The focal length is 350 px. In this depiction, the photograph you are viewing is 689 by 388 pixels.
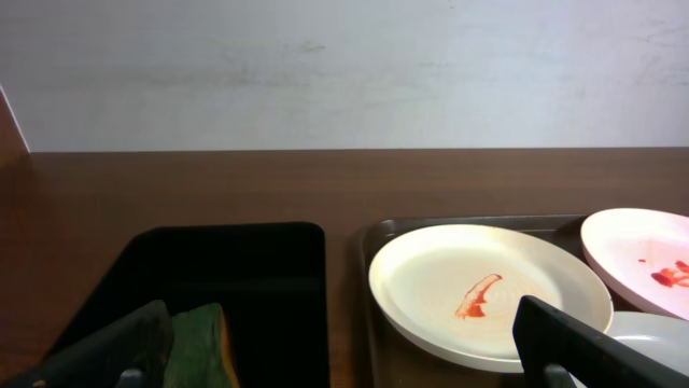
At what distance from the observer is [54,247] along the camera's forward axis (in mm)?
388

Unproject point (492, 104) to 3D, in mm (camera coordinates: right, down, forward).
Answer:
(249, -154, 590)

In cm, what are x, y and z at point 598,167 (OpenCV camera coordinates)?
(41.1, -4.5, 56.3)

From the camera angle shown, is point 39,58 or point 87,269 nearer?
point 87,269

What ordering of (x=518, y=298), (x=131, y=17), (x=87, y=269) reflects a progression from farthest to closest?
(x=131, y=17) → (x=87, y=269) → (x=518, y=298)

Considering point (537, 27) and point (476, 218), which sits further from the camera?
point (537, 27)

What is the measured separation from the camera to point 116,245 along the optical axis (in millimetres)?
392

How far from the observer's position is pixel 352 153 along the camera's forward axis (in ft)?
2.010

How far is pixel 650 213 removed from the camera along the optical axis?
0.403 m

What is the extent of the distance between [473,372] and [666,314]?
6.73 inches

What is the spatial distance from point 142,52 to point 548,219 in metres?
0.624

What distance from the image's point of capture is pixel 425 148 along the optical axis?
62.8 centimetres

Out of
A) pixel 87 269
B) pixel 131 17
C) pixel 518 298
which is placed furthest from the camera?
pixel 131 17

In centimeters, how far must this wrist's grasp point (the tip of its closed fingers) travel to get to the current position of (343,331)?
21.2

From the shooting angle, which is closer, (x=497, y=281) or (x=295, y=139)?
(x=497, y=281)

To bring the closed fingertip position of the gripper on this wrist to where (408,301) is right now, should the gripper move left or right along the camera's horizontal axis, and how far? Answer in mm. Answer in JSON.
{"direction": "right", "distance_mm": 55}

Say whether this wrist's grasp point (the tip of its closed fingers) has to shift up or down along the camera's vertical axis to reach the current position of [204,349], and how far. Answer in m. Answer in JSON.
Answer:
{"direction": "down", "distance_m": 0.073}

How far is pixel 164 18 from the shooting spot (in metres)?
0.517

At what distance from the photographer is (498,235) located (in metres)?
0.364

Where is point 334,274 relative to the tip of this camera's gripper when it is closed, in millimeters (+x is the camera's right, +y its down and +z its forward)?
(-10, 46, 256)

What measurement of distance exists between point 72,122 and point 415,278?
0.627 meters

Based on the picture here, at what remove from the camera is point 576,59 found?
0.557m

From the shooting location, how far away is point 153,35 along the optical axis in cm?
52.7

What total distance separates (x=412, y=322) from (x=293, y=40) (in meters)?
0.447

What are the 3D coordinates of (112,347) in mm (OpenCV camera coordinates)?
(-48, 32, 72)

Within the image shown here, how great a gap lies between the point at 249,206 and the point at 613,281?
407mm

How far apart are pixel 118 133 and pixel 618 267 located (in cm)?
73.7
